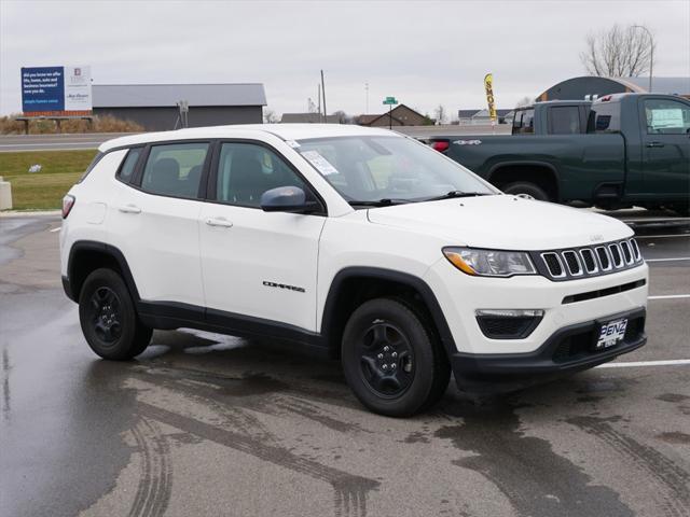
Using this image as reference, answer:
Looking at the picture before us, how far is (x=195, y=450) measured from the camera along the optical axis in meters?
5.15

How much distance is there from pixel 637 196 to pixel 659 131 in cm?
99

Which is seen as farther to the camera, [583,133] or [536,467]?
[583,133]

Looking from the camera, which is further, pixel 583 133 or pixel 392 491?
pixel 583 133

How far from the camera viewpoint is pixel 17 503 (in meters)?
4.47

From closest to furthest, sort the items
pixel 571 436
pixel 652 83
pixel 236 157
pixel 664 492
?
1. pixel 664 492
2. pixel 571 436
3. pixel 236 157
4. pixel 652 83

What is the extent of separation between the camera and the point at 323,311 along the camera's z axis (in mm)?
5758

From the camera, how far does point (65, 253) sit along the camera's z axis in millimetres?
7539

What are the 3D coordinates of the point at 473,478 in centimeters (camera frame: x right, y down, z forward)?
(63, 108, 462)

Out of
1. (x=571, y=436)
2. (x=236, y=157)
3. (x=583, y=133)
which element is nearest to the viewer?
(x=571, y=436)

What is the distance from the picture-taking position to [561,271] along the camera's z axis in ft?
17.0

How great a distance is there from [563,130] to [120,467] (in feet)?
36.7

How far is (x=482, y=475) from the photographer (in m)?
4.65

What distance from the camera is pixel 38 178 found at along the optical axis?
32.7 m

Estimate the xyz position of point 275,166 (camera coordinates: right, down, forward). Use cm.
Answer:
(-46, -61, 625)

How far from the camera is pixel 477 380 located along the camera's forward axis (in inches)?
206

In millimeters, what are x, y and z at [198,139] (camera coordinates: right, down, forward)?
(-1050, -856, 6758)

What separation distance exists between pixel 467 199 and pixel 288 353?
2100 millimetres

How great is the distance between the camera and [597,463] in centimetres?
477

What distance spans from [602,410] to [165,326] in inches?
124

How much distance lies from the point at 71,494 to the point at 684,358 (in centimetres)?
445

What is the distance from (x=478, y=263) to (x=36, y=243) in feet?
38.2

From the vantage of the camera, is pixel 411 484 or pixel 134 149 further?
pixel 134 149
